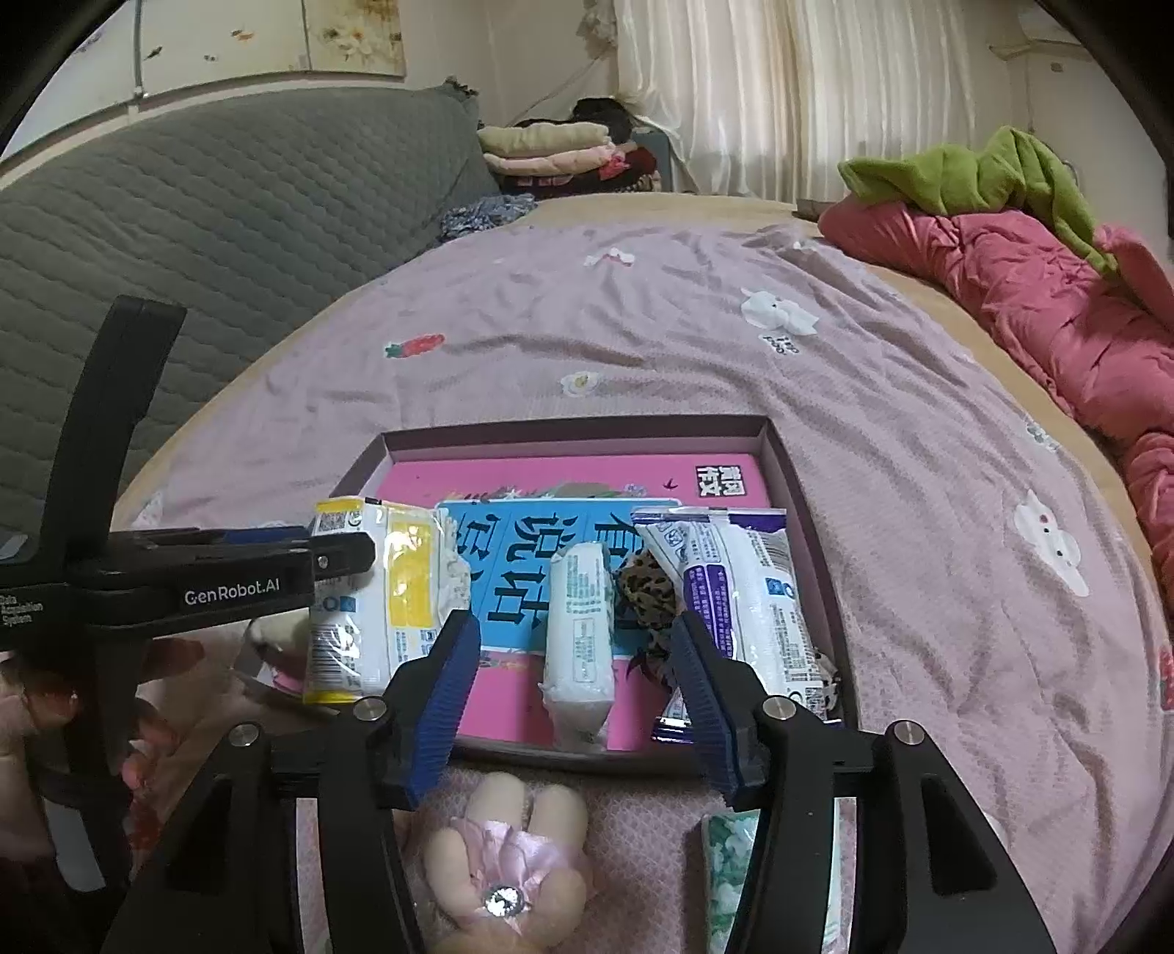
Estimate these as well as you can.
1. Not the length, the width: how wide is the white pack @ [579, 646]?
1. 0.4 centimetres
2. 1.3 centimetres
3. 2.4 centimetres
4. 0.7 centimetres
3
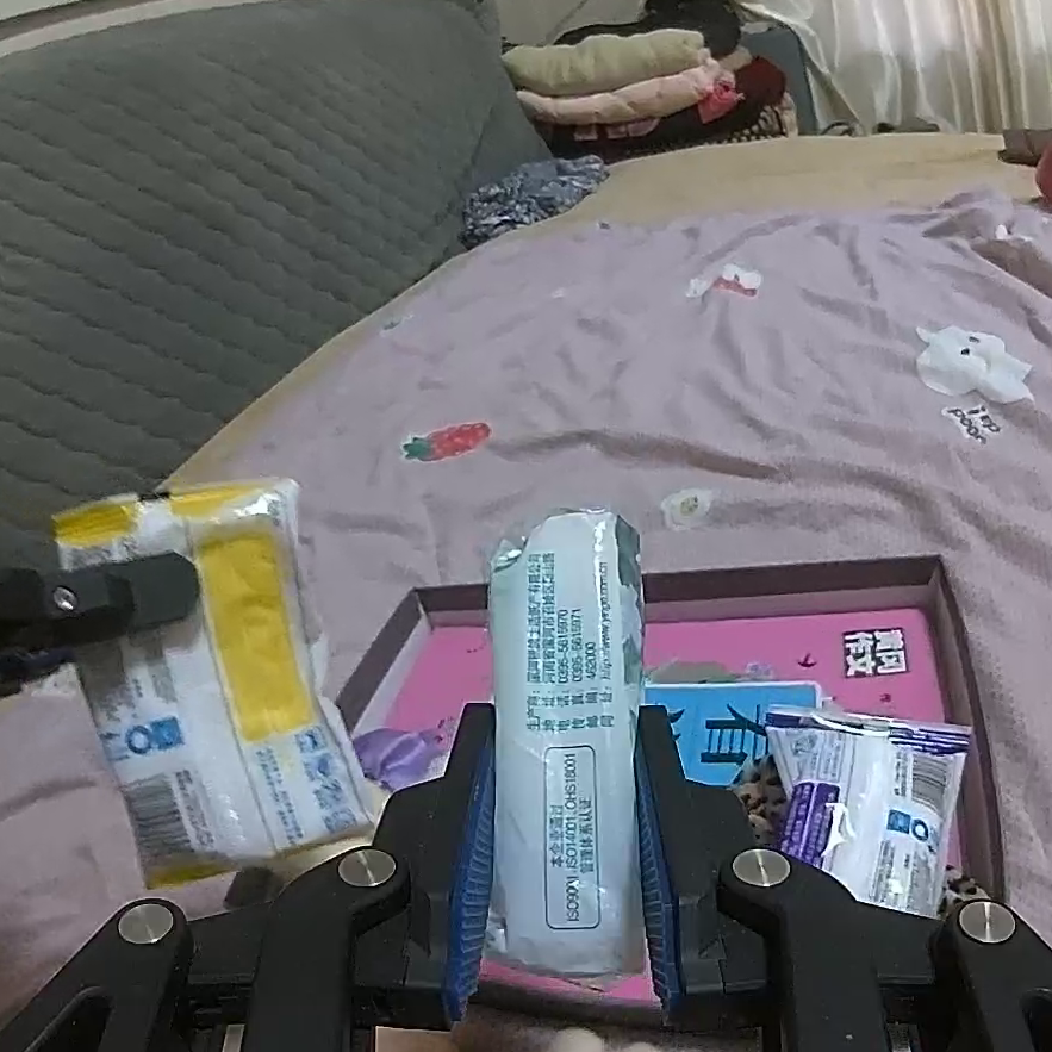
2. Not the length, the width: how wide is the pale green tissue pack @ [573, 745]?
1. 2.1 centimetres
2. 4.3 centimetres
1
